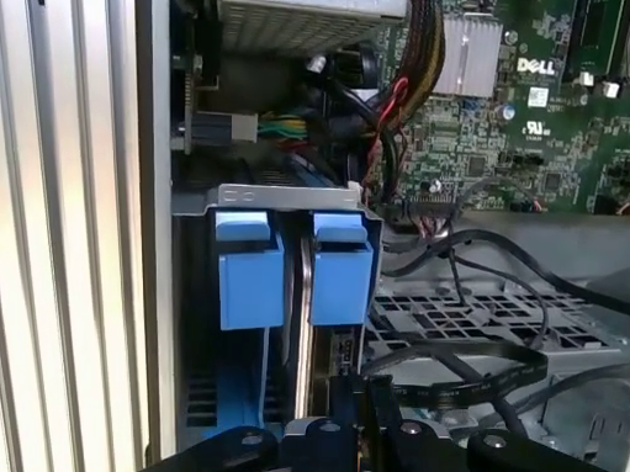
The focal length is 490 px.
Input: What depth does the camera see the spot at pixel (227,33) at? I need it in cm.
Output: 19.1 centimeters
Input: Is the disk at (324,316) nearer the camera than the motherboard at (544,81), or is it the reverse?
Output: The disk
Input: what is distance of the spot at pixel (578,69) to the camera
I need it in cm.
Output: 29.5 centimeters
